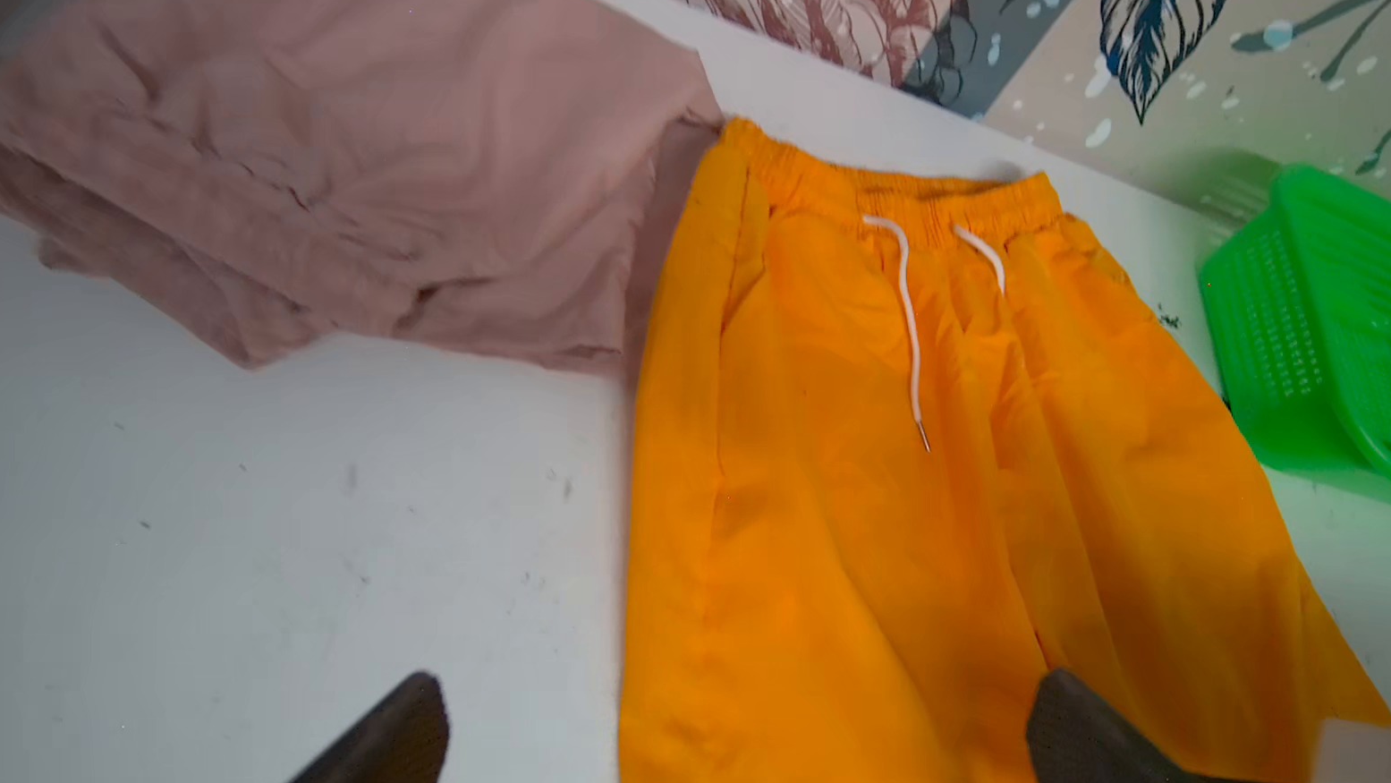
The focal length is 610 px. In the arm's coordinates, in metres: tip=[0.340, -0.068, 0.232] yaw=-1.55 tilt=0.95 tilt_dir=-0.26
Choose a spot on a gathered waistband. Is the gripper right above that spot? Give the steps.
Gathered waistband: pixel (932, 206)
Going straight down, the gripper lands at: (559, 671)
Offset right in the image ~ 0.234 m
Offset up in the image ~ 0.287 m
Image right, in the arm's axes = (cos(yaw), sin(yaw)) = (cos(-1.55), sin(-1.55)) = (0.021, -1.000)
Image up, in the arm's axes = (-sin(yaw), cos(yaw)) = (1.000, 0.021)
Move = offset right * image right + offset up * image up = 0.234 * (0.021, -1.000) + 0.287 * (1.000, 0.021) = (0.292, -0.228) m
Goal = tip + move = (0.340, -0.068) + (0.292, -0.228) = (0.632, -0.296) m
Length of the move = sqrt(0.292**2 + (-0.228)**2) = 0.370 m
Lined up (within 0.02 m)? 0.370 >= 0.02, so no
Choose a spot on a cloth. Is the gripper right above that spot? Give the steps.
Cloth: pixel (1016, 567)
Going straight down, the gripper lands at: (559, 671)
Offset right in the image ~ 0.266 m
Offset up in the image ~ 0.049 m
Image right, in the arm's axes = (cos(yaw), sin(yaw)) = (cos(-1.55), sin(-1.55)) = (0.021, -1.000)
Image up, in the arm's axes = (-sin(yaw), cos(yaw)) = (1.000, 0.021)
Move = offset right * image right + offset up * image up = 0.266 * (0.021, -1.000) + 0.049 * (1.000, 0.021) = (0.055, -0.265) m
Goal = tip + move = (0.340, -0.068) + (0.055, -0.265) = (0.395, -0.333) m
Length of the move = sqrt(0.055**2 + (-0.265)**2) = 0.271 m
Lined up (within 0.02 m)? 0.271 >= 0.02, so no
